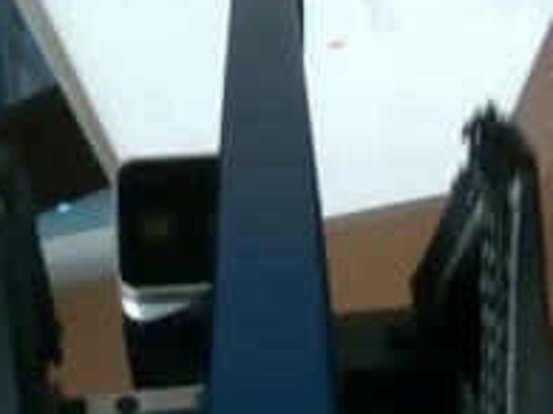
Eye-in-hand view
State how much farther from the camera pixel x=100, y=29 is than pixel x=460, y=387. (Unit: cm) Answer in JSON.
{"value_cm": 39.2}
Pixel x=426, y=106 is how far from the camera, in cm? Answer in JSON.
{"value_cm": 78.2}
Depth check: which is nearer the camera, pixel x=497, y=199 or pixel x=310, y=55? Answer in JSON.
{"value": "pixel x=497, y=199"}
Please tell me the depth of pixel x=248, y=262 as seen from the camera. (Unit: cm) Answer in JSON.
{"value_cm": 9.3}
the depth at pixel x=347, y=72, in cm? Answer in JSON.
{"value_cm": 70.7}
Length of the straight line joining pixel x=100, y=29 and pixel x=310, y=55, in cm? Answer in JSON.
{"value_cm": 16.0}
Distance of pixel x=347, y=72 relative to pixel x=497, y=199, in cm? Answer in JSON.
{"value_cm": 55.1}
